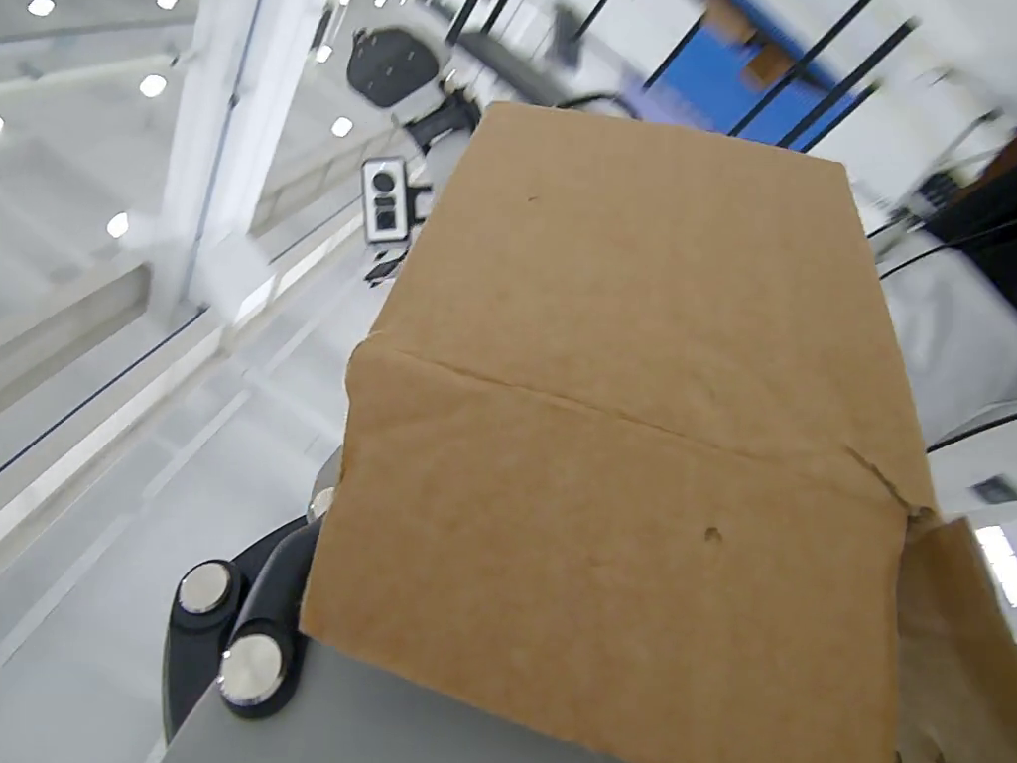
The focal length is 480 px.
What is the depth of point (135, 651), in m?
2.594
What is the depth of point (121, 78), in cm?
372.5
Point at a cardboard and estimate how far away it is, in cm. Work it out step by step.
Location: (634, 470)
Opposite edges: (351, 398), (931, 508)
Span in pixels = sqrt((931 - 351)^2 + (508 - 398)^2) = 590 px
Physical span: about 8.2 cm
Distance = focal length * physical span / span in pixels = 480 * 8.2 / 590 = 6.7 cm
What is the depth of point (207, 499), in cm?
317.5
